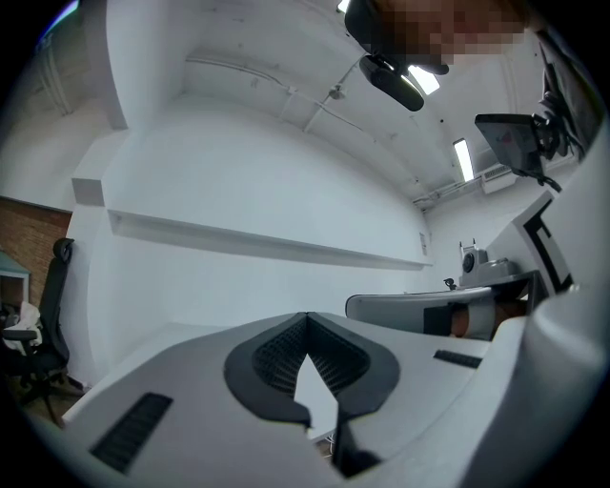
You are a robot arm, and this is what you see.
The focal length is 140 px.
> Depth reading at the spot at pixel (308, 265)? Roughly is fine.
Around 1.4 m.
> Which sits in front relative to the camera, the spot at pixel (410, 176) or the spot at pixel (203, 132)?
The spot at pixel (203, 132).
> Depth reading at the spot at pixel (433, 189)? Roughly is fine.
Around 2.7 m.
